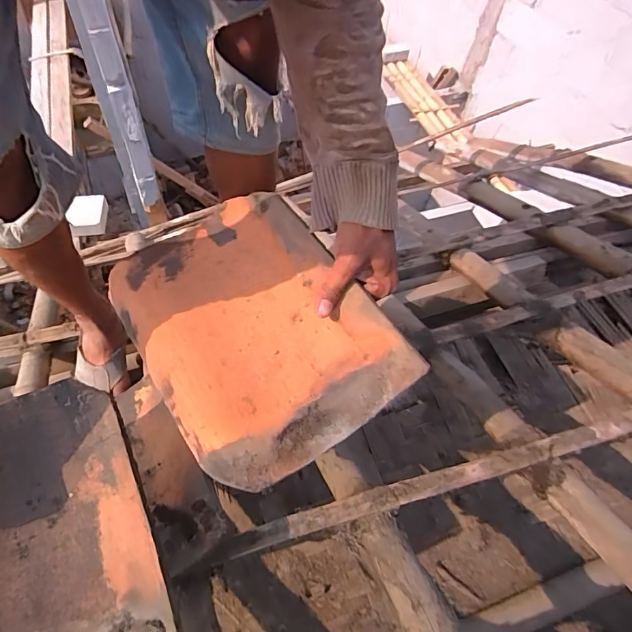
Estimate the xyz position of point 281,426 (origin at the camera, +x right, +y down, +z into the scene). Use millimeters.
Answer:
(-37, 108, 426)

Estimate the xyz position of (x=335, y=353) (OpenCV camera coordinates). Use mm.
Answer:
(16, 39, 450)

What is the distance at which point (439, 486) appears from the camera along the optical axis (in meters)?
0.561

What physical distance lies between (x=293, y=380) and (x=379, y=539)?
0.223m

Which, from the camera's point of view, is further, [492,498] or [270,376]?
[492,498]

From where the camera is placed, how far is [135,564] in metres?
0.385

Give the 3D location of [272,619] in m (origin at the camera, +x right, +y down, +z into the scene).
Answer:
(-0.074, 0.488, 0.686)

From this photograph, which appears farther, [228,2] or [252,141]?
[252,141]

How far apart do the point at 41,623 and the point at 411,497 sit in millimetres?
406

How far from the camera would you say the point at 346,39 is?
1.248 ft

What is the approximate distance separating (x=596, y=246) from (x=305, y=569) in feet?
2.768

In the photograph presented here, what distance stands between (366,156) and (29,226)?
0.369 m

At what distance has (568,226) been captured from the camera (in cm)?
103.1

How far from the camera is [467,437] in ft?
2.819

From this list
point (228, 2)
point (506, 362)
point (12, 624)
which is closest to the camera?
point (12, 624)

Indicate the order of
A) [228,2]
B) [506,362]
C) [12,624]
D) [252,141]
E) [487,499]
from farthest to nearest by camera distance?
[506,362], [487,499], [252,141], [228,2], [12,624]

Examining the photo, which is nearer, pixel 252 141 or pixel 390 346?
pixel 390 346

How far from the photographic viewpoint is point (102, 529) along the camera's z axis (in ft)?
1.318

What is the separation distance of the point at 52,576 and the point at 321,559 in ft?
1.565

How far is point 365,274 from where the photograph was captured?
44.6cm

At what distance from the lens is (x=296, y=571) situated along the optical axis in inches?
28.58

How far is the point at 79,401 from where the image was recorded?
47.6 centimetres

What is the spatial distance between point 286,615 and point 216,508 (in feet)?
1.150
